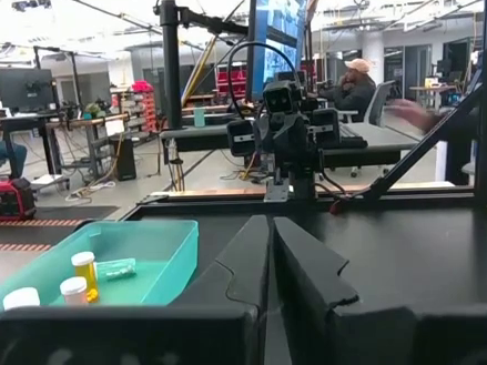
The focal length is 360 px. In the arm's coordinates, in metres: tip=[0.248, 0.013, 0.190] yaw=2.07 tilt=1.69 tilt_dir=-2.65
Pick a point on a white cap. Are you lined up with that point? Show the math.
White cap: at (21, 297)
Going straight down, the gripper lands: below the picture
Gap right in the picture ≈ -0.257 m
Gap up in the picture ≈ 0.236 m
Picture right, in the arm's axes = (cos(yaw), sin(yaw)) = (cos(2.07), sin(2.07)) = (-0.479, 0.878)
Picture up, in the arm's axes = (-sin(yaw), cos(yaw)) = (-0.878, -0.479)
Move = gap right × picture right + gap up × picture up = -0.257 × (-0.479, 0.878) + 0.236 × (-0.878, -0.479) = (-0.084, -0.339) m
Goal = tip + move = (0.248, 0.013) + (-0.084, -0.339) = (0.164, -0.326) m
Length of the move = √((-0.084)² + (-0.339)²) = 0.349 m
Lined up (within 0.02 m)? 0.349 ≥ 0.02, so no
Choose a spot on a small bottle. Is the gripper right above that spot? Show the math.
Small bottle: at (83, 266)
Going straight down, the gripper lands: below the picture
Gap right in the picture ≈ -0.215 m
Gap up in the picture ≈ 0.296 m
Picture right, in the arm's axes = (cos(yaw), sin(yaw)) = (cos(2.07), sin(2.07)) = (-0.479, 0.878)
Picture up, in the arm's axes = (-sin(yaw), cos(yaw)) = (-0.878, -0.479)
Move = gap right × picture right + gap up × picture up = -0.215 × (-0.479, 0.878) + 0.296 × (-0.878, -0.479) = (-0.157, -0.331) m
Goal = tip + move = (0.248, 0.013) + (-0.157, -0.331) = (0.091, -0.318) m
Length of the move = √((-0.157)² + (-0.331)²) = 0.366 m
Lined up (within 0.02 m)? 0.366 ≥ 0.02, so no
